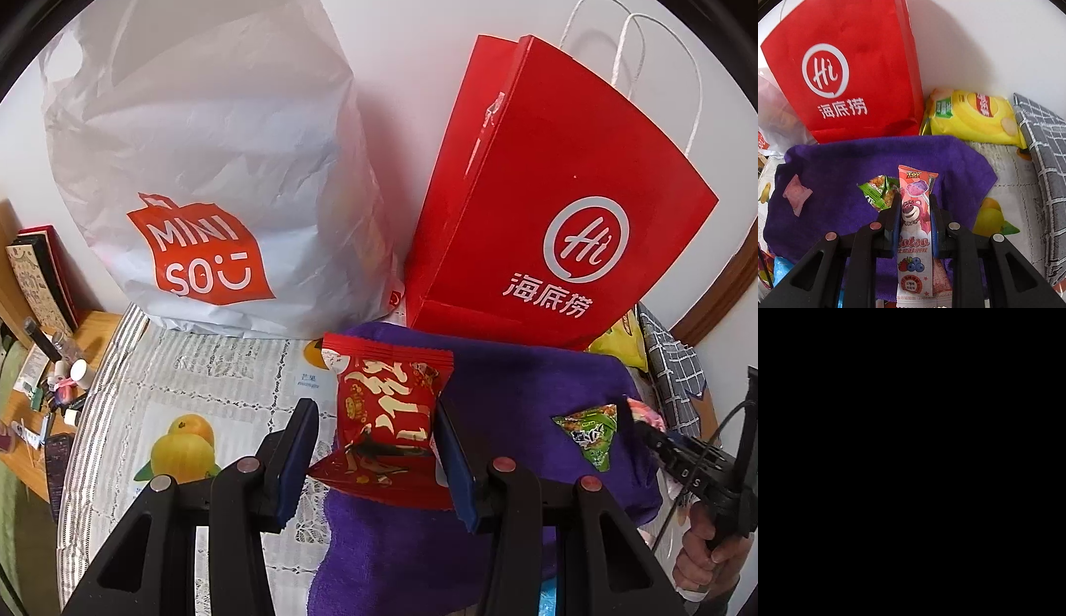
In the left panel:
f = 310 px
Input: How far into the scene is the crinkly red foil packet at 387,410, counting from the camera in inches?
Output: Roughly 3.7in.
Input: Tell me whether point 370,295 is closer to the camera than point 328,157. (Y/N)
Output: N.
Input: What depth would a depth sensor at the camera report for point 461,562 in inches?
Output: Roughly 6.1in.
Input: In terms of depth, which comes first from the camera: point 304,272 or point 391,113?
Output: Point 304,272.
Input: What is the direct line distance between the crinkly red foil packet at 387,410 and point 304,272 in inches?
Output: Roughly 4.5in.
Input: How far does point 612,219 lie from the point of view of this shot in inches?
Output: Roughly 7.0in.
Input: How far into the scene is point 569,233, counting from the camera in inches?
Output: Roughly 7.7in.
